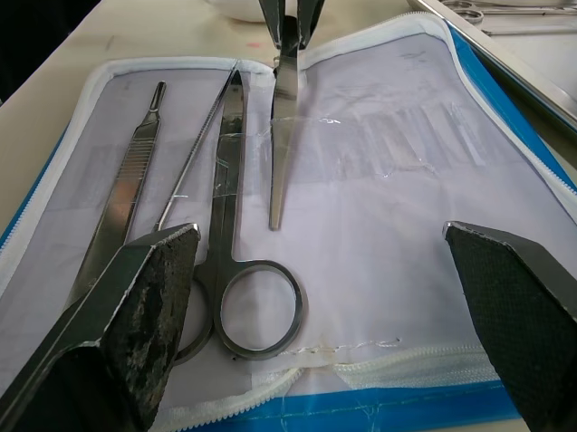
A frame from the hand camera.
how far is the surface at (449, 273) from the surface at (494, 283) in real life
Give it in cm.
Around 2.1 cm, point to point.
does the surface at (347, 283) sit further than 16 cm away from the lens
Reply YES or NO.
NO
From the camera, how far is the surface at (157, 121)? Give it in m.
It's about 0.146 m away.
